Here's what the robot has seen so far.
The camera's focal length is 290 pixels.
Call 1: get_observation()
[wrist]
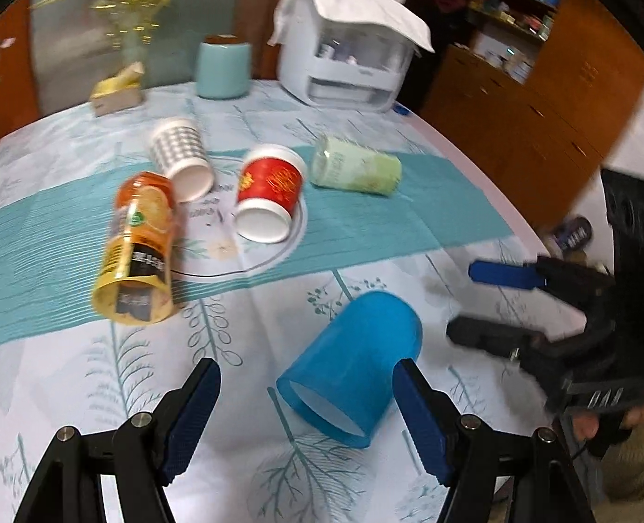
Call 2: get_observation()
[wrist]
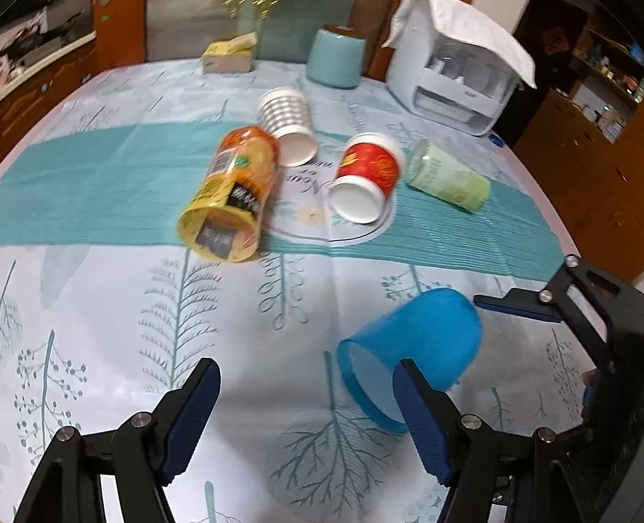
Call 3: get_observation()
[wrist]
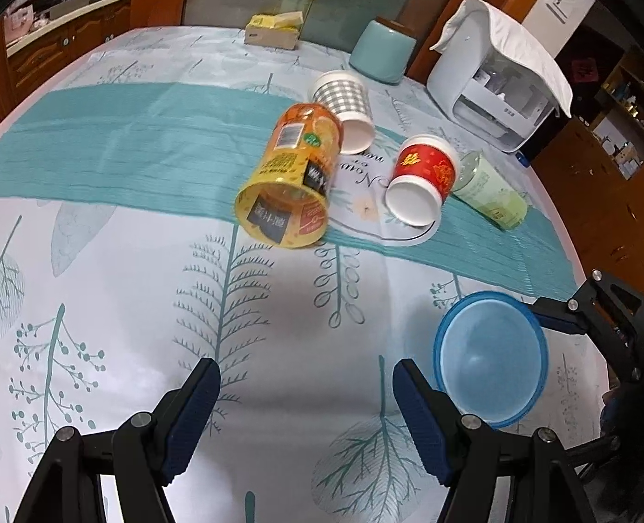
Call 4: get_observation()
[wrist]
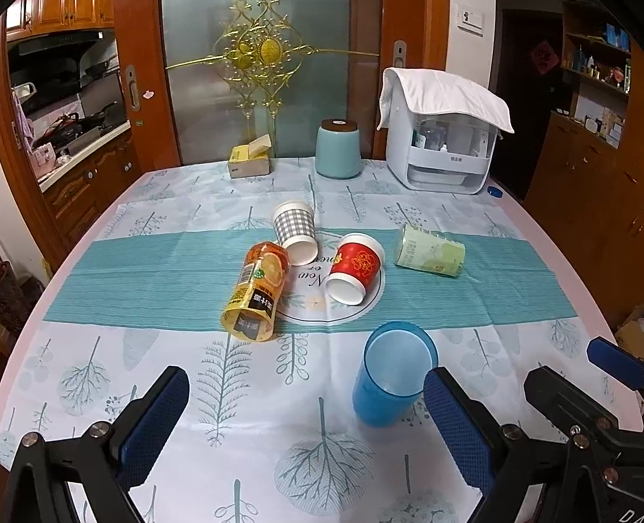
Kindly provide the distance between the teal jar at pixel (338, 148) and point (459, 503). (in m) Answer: ~0.681 m
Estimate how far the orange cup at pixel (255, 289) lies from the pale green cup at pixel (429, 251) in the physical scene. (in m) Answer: ~0.253 m
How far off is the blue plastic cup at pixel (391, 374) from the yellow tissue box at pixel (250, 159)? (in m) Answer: ~0.613 m
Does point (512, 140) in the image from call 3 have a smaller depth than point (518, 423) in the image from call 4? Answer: nope
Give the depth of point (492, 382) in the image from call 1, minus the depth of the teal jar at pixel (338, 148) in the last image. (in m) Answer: -0.392 m
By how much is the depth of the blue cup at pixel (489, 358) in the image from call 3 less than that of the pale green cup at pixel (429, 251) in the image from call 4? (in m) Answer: 0.272 m
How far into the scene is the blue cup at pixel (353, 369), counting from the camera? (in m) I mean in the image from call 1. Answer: ~0.158 m
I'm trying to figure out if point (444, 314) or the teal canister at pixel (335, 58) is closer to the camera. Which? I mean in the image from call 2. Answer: point (444, 314)
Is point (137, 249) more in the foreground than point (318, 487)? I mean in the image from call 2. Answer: nope
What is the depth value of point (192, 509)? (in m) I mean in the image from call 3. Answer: ~0.101 m
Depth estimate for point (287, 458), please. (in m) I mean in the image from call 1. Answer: ~0.160 m
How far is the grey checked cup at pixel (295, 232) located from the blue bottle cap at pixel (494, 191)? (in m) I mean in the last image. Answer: ~0.642 m
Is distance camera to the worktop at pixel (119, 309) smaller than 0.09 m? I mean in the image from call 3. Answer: nope
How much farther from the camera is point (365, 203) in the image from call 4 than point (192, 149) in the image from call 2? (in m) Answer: 0.296 m
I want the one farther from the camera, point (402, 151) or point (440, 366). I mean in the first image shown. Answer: point (402, 151)
